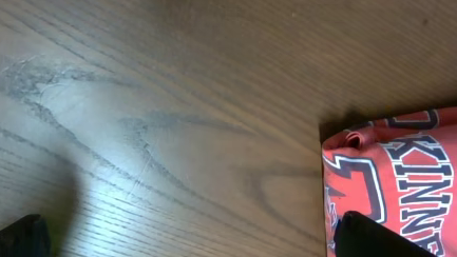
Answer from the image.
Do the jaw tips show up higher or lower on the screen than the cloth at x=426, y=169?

lower

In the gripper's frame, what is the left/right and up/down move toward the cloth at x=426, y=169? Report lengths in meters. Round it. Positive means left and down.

[-0.18, 0.08]

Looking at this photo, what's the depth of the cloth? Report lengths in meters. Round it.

0.26

